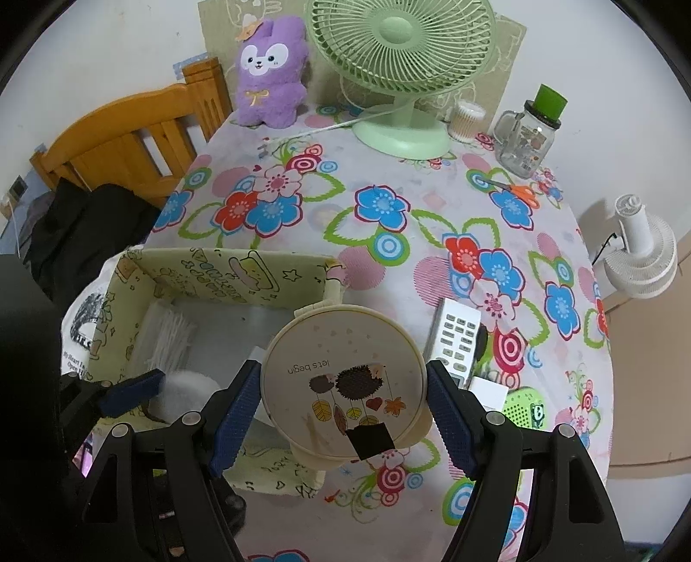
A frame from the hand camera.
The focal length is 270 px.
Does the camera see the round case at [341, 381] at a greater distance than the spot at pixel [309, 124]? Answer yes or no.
no

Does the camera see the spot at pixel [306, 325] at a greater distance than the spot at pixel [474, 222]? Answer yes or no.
no

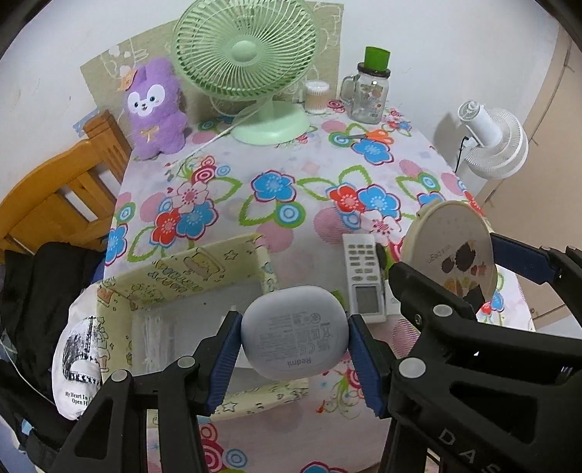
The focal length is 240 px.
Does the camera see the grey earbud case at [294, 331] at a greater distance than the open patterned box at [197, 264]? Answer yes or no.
no

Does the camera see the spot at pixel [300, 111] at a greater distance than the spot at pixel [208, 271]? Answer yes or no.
yes

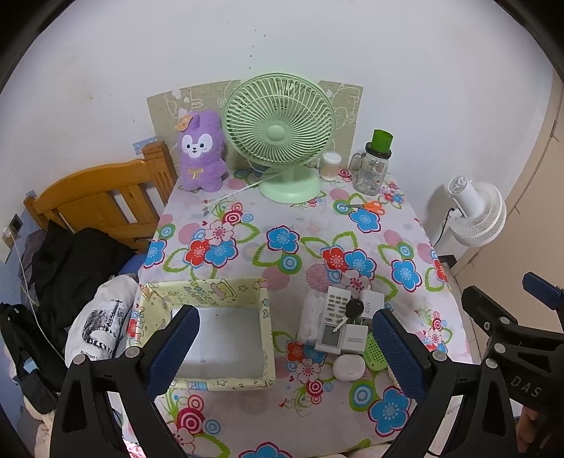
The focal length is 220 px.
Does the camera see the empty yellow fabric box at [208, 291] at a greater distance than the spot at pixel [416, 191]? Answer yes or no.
no

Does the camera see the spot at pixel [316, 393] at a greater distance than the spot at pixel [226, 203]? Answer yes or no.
no

